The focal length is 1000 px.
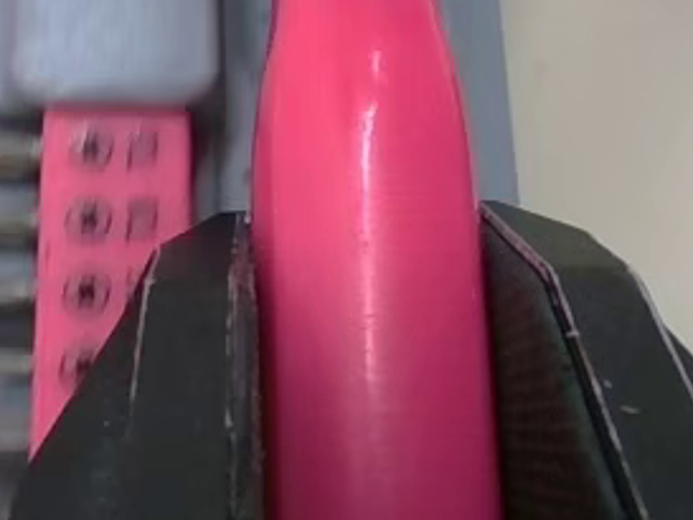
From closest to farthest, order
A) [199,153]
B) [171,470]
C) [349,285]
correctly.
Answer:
[171,470] < [349,285] < [199,153]

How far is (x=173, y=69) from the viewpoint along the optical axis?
0.334 feet

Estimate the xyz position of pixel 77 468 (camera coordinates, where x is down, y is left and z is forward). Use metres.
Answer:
(0.013, 0.017, 0.063)

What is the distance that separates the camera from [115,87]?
101 millimetres

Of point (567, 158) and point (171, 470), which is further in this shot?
point (567, 158)

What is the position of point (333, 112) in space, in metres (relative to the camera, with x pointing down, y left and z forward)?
(-0.013, 0.001, 0.088)

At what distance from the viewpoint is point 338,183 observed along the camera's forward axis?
85 mm

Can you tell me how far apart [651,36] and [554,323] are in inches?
2.67

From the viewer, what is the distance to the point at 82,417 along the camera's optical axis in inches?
2.61

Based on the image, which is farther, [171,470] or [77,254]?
[77,254]

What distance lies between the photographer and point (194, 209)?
0.343ft

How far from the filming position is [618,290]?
0.246 ft

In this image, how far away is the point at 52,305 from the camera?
0.097 metres

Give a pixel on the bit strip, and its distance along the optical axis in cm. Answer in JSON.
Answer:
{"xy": [105, 178], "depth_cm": 10.1}

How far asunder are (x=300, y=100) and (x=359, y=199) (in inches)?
0.48

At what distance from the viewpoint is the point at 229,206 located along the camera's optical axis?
0.108 meters
